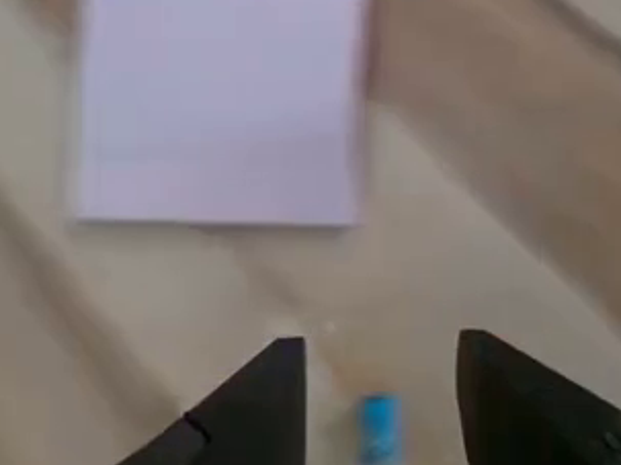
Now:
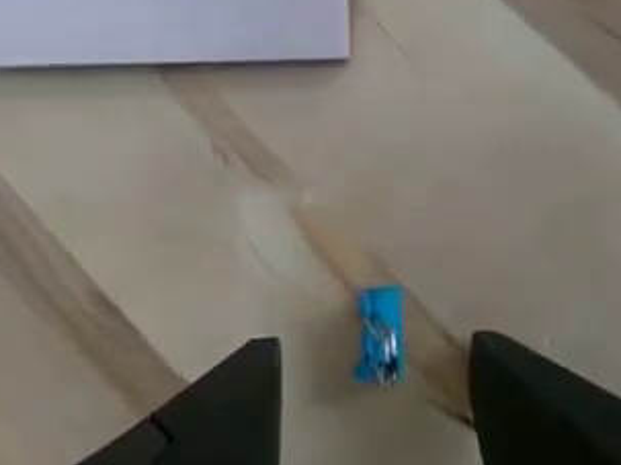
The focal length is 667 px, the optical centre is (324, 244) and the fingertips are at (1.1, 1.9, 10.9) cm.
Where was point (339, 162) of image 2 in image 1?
[347, 302]
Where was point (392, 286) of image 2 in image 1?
[388, 395]
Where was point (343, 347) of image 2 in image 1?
[350, 443]
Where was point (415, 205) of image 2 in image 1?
[404, 336]
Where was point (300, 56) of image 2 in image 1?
[316, 221]
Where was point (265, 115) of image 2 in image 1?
[293, 265]
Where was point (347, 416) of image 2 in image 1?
out of view
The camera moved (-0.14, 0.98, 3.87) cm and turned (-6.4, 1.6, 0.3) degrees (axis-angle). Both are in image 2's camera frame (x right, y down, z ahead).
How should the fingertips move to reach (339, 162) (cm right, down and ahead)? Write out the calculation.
Match in image 1: (347, 302)
Lens distortion: small
Without the rotation = (347, 302) rotated by (6.4, -1.6, -0.3) degrees = (328, 227)
Shift in y = 227 - 162 = 65 px
Pixels from centre = 227 - 244 = -17 px
Depth = (focal length * move down - pixels from centre * move ahead) / shift = (667 * 0.98 - (-17) * 3.87) / 65 = (653.66 - (-65.79)) / 65 = 719.45 / 65 = 11.1 cm
Right of the camera = (x - centre x) * depth / focal length = (339 - 324) * 11.1 / 667 = 0.2 cm
Down from the camera = (y - centre y) * depth / focal length = (162 - 244) * 11.1 / 667 = -1.4 cm
Offset = (right, down, depth) - fingertips = (0.2, -1.4, 11.1) - (1.1, 1.9, 10.9) = (-0.9, -3.3, 0.2) cm
Between the fingers? no
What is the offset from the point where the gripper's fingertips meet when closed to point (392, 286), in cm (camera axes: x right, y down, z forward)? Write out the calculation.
Match in image 1: (388, 395)
Lens distortion: small
Without the rotation = (388, 395) rotated by (6.4, -1.6, -0.3) degrees = (369, 318)
Shift in y = 318 - 286 = 32 px
Pixels from centre = 318 - 244 = 74 px
Depth = (focal length * move down - pixels from centre * move ahead) / shift = (667 * 0.98 - 74 * 3.87) / 32 = (653.66 - 286.38) / 32 = 367.28 / 32 = 11.5 cm
Right of the camera = (x - centre x) * depth / focal length = (392 - 324) * 11.5 / 667 = 1.2 cm
Down from the camera = (y - centre y) * depth / focal length = (286 - 244) * 11.5 / 667 = 0.7 cm
Offset = (right, down, depth) - fingertips = (1.2, 0.7, 11.5) - (1.1, 1.9, 10.9) = (0.1, -1.2, 0.6) cm
Between the fingers? maybe
